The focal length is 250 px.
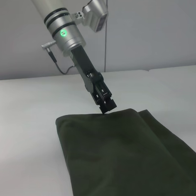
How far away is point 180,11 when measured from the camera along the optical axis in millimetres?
923

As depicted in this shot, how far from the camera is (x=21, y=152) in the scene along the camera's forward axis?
1.611ft

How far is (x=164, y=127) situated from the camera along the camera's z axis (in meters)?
0.572

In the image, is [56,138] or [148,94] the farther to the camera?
[148,94]

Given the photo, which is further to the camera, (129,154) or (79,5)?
(79,5)

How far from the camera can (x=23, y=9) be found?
2.615 ft

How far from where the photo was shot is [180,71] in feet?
3.082

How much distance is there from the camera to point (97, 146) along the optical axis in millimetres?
500

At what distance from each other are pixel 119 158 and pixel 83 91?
0.339 m

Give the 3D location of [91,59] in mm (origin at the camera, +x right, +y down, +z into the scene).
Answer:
(-24, -143, 926)

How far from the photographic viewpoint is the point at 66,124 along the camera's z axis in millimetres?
555

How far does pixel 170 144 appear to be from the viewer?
518 millimetres

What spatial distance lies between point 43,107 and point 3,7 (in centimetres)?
36.1

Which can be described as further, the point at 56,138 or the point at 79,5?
the point at 79,5

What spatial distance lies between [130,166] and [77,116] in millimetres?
200

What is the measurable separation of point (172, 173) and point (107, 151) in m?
0.123

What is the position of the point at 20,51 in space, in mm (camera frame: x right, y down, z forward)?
(-262, -157, 850)
